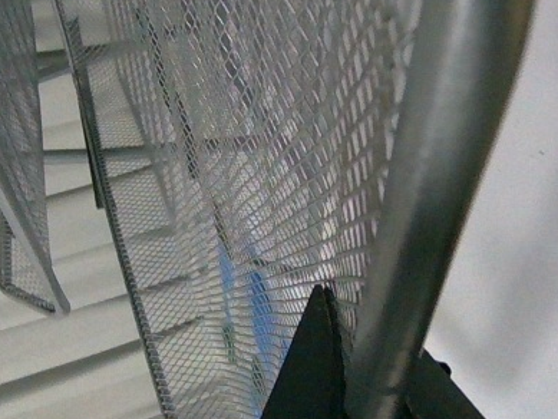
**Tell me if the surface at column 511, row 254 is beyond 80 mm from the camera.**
yes

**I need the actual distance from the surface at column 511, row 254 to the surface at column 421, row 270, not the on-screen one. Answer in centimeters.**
That's roughly 13.7 cm.

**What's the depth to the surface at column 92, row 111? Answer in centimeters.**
I'd estimate 35.0 cm.

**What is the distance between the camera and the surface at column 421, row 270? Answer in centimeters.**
6.2 cm from the camera.

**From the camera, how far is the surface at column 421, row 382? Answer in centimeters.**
It's about 7.4 cm away.

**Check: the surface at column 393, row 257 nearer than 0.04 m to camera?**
no

